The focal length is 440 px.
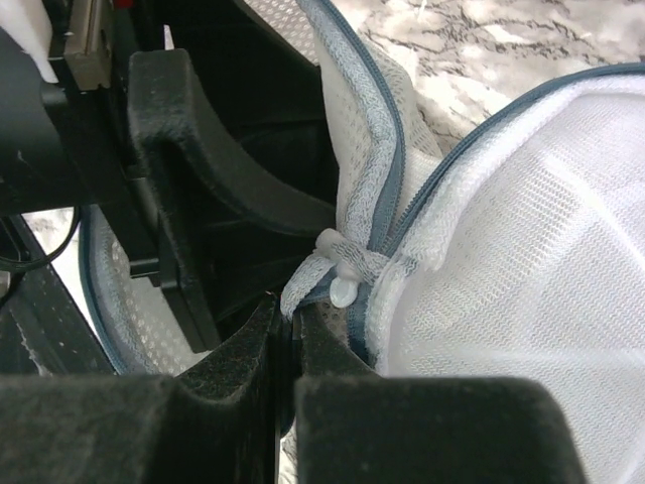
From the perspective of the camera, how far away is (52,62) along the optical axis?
8.7cm

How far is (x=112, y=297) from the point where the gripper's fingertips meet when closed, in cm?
7.8

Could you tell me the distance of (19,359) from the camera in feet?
1.180

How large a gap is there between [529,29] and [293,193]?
143 millimetres

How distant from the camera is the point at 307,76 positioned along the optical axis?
0.174 metres

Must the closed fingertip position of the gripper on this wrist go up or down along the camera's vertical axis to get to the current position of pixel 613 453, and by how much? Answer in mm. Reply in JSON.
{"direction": "down", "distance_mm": 51}

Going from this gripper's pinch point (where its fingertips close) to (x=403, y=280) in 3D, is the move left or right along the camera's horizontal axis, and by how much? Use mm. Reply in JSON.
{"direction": "right", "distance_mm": 33}

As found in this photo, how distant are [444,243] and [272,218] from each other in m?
0.046

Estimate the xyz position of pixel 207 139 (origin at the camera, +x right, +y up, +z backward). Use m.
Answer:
(-0.021, 0.019, -0.080)

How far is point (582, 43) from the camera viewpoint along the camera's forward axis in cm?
18.0

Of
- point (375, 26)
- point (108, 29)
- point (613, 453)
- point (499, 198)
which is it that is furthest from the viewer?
point (375, 26)

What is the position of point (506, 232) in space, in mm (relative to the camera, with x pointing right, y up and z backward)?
(53, 3, -128)

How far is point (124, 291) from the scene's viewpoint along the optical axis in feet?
0.573

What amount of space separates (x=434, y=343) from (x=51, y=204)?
0.407ft

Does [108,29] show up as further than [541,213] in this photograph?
No

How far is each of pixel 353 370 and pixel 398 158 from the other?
6.2 centimetres

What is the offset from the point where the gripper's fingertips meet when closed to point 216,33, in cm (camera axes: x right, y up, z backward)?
(-2.9, 9.8, -1.5)

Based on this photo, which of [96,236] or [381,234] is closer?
[381,234]

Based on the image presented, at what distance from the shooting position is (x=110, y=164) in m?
0.111

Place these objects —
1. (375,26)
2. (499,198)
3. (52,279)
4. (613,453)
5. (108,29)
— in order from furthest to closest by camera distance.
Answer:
(52,279) > (375,26) > (613,453) > (499,198) > (108,29)

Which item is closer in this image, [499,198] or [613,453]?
[499,198]

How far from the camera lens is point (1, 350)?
0.376 meters

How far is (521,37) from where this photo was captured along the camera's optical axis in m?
0.192

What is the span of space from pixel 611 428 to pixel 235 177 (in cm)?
14.6

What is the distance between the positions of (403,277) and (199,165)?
63mm

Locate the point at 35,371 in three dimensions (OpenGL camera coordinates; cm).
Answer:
(-23.5, -10.6, -34.7)

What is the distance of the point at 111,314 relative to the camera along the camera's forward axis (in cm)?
17.4
